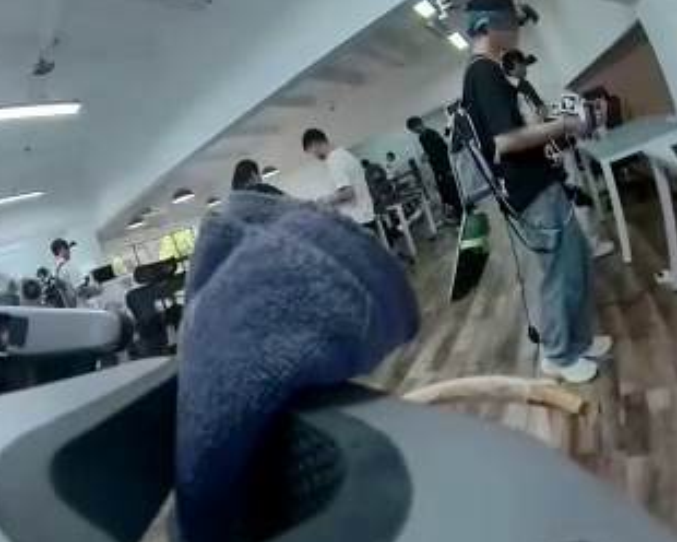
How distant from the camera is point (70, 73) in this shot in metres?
2.267

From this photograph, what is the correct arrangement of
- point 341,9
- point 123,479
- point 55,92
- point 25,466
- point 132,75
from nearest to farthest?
point 25,466 < point 123,479 < point 341,9 < point 55,92 < point 132,75

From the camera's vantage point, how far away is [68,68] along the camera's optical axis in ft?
7.184

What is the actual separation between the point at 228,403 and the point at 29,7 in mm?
3389

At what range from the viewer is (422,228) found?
4.955 metres

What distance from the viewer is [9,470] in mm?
36

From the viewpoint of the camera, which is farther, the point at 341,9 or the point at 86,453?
the point at 341,9

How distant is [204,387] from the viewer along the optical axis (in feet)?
0.251

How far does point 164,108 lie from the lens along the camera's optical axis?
3144 millimetres

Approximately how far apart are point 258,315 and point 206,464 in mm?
44

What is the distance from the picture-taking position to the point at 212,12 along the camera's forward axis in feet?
8.036

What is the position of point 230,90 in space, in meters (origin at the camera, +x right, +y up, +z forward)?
(-0.943, 1.710, 2.713)

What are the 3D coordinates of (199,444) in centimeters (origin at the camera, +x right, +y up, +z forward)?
(-3.2, -4.7, 7.9)

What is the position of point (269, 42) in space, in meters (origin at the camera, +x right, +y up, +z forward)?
(-0.471, 1.947, 2.388)

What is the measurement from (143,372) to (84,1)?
330.3 cm

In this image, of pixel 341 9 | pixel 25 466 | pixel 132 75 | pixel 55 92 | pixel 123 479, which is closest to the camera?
pixel 25 466

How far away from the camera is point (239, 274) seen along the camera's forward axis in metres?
0.081

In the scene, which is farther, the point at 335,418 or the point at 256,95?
the point at 256,95

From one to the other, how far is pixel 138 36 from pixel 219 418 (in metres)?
3.793

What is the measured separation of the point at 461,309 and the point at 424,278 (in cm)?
93.1

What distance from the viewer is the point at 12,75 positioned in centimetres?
179.3

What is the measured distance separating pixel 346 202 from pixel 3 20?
11.066 feet
